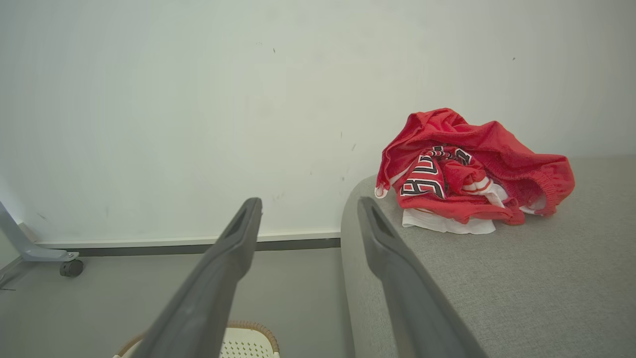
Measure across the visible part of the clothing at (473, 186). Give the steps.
Actual size ≈ 13.6 cm
Opposite edges: (463, 224), (490, 122)
Size in pixels = sqrt((490 - 463)^2 + (224 - 122)^2) = 106 px
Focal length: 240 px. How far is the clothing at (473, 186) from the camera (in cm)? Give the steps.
Distance = focal length * actual size / size in pixels = 240 * 13.6 / 106 = 30.8 cm
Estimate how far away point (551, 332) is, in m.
0.201
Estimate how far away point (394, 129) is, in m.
0.627
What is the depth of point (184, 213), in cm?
76.5
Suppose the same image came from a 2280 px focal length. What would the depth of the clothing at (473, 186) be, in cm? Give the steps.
Distance = focal length * actual size / size in pixels = 2280 * 13.6 / 106 = 292.5 cm
